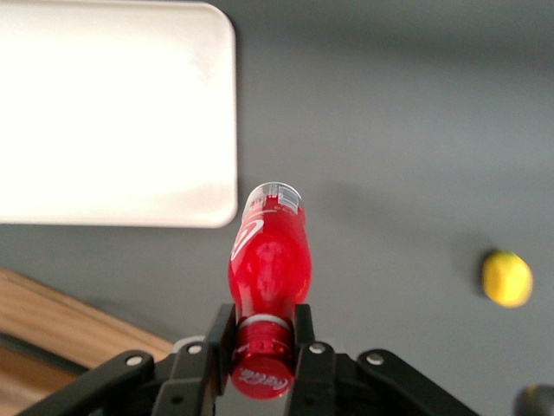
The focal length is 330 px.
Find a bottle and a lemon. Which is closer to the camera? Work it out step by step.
Bottle: pixel (270, 263), depth: about 17.5 cm
Lemon: pixel (506, 276), depth: about 45.4 cm
Depths: 17.5 < 45.4
Closer: bottle
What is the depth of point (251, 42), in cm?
38.9
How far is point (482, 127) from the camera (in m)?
0.429
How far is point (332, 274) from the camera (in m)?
0.494
